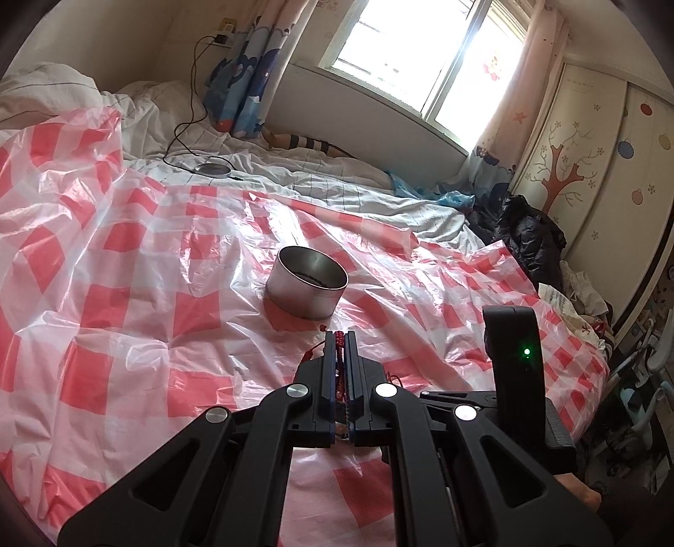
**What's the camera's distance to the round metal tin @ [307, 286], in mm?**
291mm

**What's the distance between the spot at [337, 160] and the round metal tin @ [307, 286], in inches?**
35.5in

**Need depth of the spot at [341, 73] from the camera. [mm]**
984mm

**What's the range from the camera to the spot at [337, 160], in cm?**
104.0cm

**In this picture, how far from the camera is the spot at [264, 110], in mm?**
840mm

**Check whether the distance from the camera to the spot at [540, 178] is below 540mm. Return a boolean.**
False

